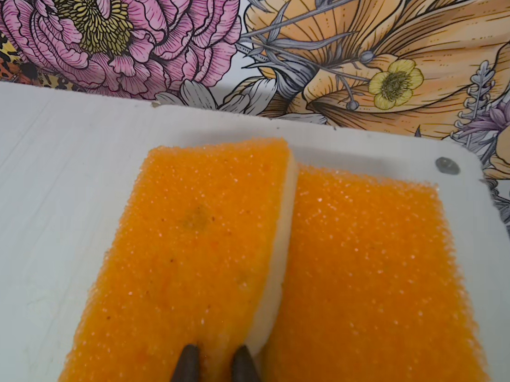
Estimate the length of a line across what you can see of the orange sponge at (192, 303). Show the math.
Actual span ≈ 5.9 cm
Opposite edges: (100, 272), (254, 324)
Span in pixels = sqrt((254 - 100)^2 + (324 - 272)^2) = 163 px
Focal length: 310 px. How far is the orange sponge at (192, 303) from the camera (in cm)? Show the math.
Distance = focal length * actual span / span in pixels = 310 * 5.9 / 163 = 11.2 cm
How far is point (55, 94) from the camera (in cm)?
21.1
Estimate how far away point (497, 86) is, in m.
0.363
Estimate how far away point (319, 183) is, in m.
0.139
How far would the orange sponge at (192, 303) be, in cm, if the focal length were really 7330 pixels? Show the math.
Distance = focal length * actual span / span in pixels = 7330 * 5.9 / 163 = 265.3 cm
